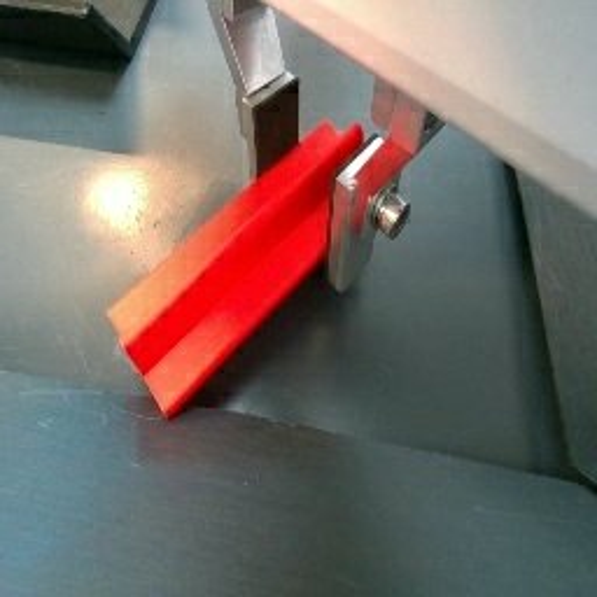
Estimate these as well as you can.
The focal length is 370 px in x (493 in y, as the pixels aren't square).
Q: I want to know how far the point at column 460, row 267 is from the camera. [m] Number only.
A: 0.159
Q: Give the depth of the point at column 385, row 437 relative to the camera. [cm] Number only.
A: 13.0
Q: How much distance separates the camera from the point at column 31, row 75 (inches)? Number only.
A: 7.7
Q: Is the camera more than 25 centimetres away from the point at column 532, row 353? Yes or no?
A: No.
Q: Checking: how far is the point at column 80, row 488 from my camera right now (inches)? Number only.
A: 3.4
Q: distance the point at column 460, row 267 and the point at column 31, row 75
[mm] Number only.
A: 233
